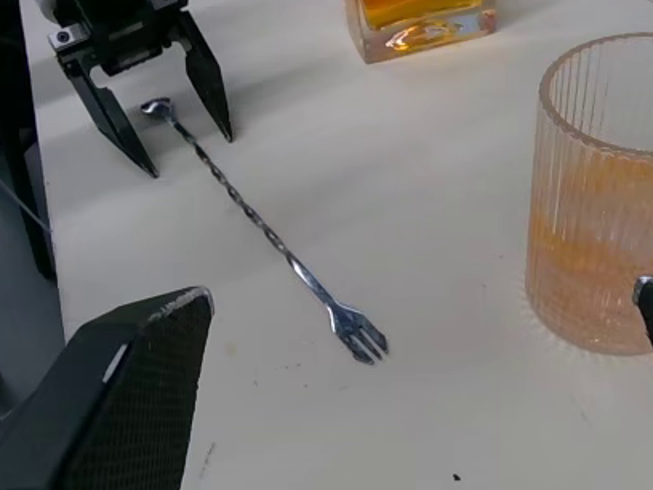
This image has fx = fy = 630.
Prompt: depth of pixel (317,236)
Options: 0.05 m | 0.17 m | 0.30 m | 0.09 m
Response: 0.30 m

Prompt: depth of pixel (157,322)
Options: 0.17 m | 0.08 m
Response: 0.08 m

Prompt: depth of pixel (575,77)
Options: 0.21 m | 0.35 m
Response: 0.21 m

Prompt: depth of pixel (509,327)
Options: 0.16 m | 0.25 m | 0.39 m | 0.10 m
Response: 0.25 m

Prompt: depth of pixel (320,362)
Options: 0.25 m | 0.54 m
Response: 0.25 m

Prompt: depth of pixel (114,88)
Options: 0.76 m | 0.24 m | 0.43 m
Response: 0.43 m

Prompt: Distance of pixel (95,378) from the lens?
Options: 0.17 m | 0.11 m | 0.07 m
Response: 0.07 m

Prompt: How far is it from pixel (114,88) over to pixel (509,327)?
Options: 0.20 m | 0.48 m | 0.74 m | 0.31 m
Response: 0.31 m

